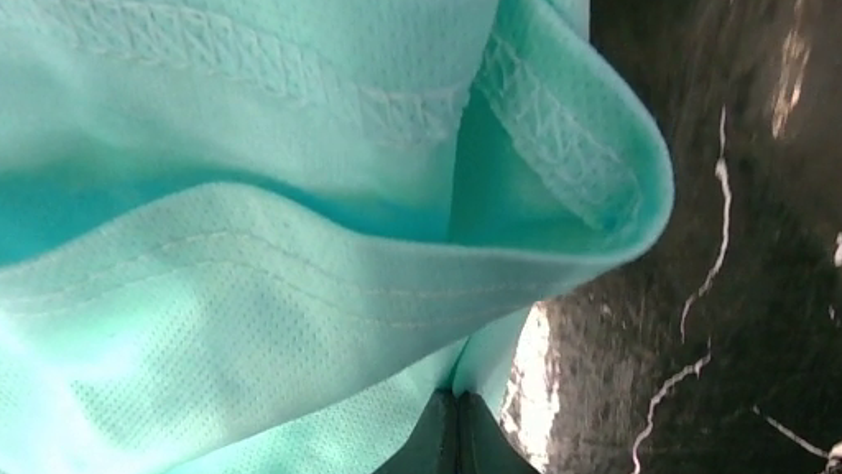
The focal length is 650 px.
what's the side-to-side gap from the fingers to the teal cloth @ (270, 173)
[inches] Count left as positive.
+1.2
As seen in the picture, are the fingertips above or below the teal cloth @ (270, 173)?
below
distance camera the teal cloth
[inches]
4.3
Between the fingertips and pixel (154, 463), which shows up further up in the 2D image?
the fingertips
